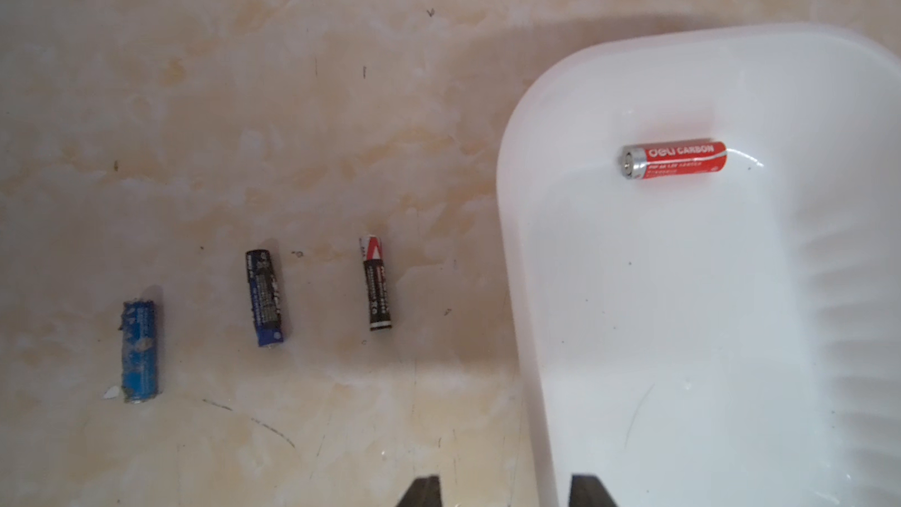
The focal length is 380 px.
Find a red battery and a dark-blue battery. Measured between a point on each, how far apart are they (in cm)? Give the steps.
Red battery: pixel (692, 157), depth: about 18.3 cm
Dark-blue battery: pixel (257, 259), depth: about 17.6 cm
Gap across the image: about 21.2 cm
Depth gap = 18.3 - 17.6 = 0.7 cm
Total distance = sqrt(gap across the image^2 + depth gap^2) = sqrt(21.2^2 + 0.7^2) = 21.2 cm
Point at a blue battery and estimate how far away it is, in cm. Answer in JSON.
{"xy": [138, 312], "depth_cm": 17.0}
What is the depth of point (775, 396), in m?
0.183
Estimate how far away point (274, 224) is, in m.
0.187
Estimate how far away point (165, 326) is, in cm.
17.8
